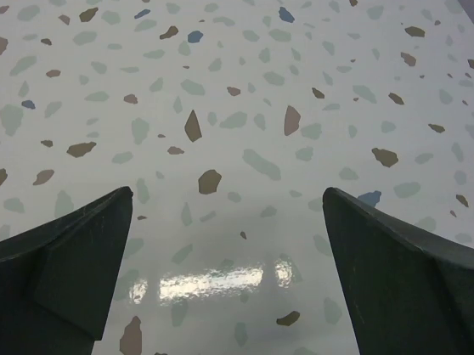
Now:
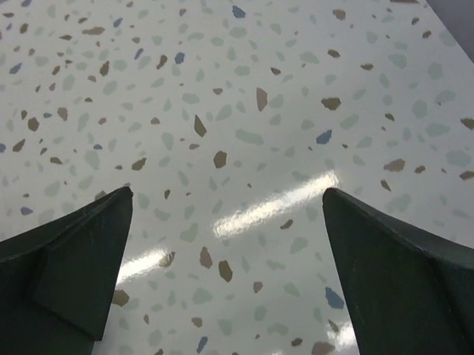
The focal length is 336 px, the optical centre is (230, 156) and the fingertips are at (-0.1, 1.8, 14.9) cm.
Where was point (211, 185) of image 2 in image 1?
[184, 216]
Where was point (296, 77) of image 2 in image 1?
[343, 110]
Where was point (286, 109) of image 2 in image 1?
[323, 145]
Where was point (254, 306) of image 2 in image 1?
out of view
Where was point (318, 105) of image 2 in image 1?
[368, 154]
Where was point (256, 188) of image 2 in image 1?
[253, 243]
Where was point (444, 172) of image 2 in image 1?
out of view
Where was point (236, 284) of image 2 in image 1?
out of view
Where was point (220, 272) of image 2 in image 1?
out of view
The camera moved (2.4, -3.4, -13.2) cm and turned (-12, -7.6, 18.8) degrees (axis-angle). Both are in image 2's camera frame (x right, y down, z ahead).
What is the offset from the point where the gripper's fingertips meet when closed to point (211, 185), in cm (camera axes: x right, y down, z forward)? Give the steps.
In image 1: (184, 216)
Lens distortion: small
Corrected for the turn = (184, 216) rotated by (12, 7.6, -18.8) degrees = (239, 150)
Disparity in y = 150 - 185 = -35 px
Pixels from centre = 150 - 156 = -6 px
Depth = (focal length * move down - pixels from centre * move ahead) / disparity = (336 * (-3.4) - (-6) * (-13.2)) / (-35) = (-1142.4 - 79.2) / (-35) = -1221.6 / (-35) = 34.9 cm
Right of the camera = (x - centre x) * depth / focal length = (211 - 230) * 34.9 / 336 = -2.0 cm
Down from the camera = (y - centre y) * depth / focal length = (185 - 156) * 34.9 / 336 = 3.0 cm
From the fingertips = (right, down, depth) - fingertips = (-2.0, 3.0, 34.9) - (-0.1, 1.8, 14.9) = (-1.9, 1.2, 20.0) cm
Would the fingertips close on that exact spot? no
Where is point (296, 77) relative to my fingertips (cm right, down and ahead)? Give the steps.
In image 1: (343, 110)
Lens distortion: small
Corrected for the turn = (343, 110) rotated by (12, 7.6, -18.8) degrees = (368, -16)
Disparity in y = -16 - 77 = -93 px
Pixels from centre = -16 - 156 = -172 px
Depth = (focal length * move down - pixels from centre * move ahead) / disparity = (336 * (-3.4) - (-172) * (-13.2)) / (-93) = (-1142.4 - 2270.4) / (-93) = -3412.8 / (-93) = 36.7 cm
Right of the camera = (x - centre x) * depth / focal length = (296 - 230) * 36.7 / 336 = 7.2 cm
Down from the camera = (y - centre y) * depth / focal length = (77 - 156) * 36.7 / 336 = -8.6 cm
From the fingertips = (right, down, depth) - fingertips = (7.2, -8.6, 36.7) - (-0.1, 1.8, 14.9) = (7.3, -10.4, 21.8) cm
Would the fingertips close on that exact spot? no
